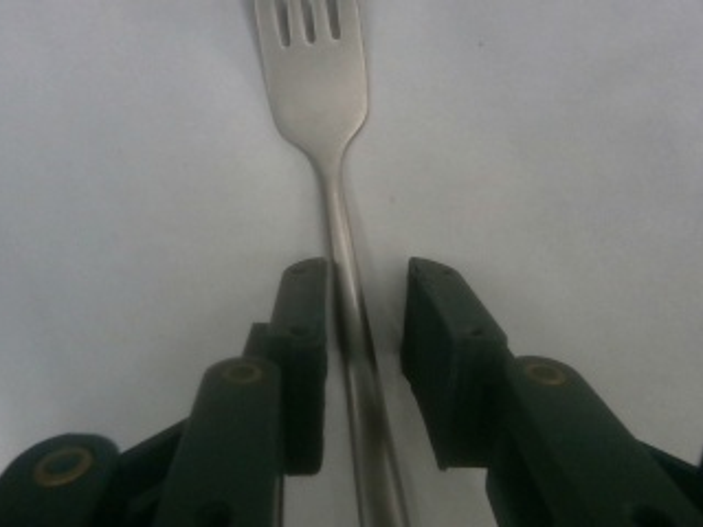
Taking depth into account, what's the distance between the point at (20, 317) and the point at (701, 398)? No need to be exact. Answer: 161 millimetres
If you measured straight from the point at (51, 115) to the fork at (321, 99) with a ruler, what would you get? No need to be exact. Answer: 66 millimetres
What's the z-distance of the point at (148, 394) from the camera? No need to be exact. Answer: 110 millimetres
what is distance of the fork at (321, 99) to the camera
No need to be exact. Answer: 112 millimetres
I want to know how far the point at (532, 106) is from the camera. No need to be exact. Answer: 114 millimetres
camera to the point at (486, 121) distance pls
No need to be exact. Answer: 114 millimetres
